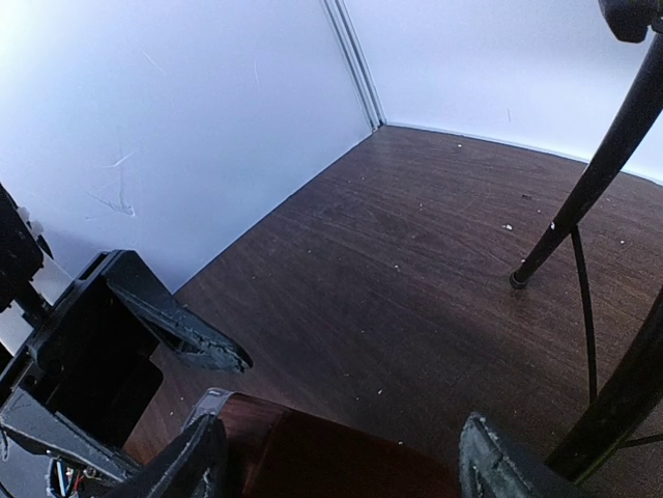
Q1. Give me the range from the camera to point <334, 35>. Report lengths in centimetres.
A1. Roughly 60.8 centimetres

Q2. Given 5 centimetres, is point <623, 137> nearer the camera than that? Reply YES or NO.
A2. NO

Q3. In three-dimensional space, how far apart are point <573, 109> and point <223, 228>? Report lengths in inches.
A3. Roughly 23.5 inches

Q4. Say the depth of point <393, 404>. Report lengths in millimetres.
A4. Roughly 283 millimetres

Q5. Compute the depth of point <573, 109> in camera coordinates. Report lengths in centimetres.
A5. Roughly 39.1 centimetres

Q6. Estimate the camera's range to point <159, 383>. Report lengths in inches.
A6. Roughly 6.5 inches

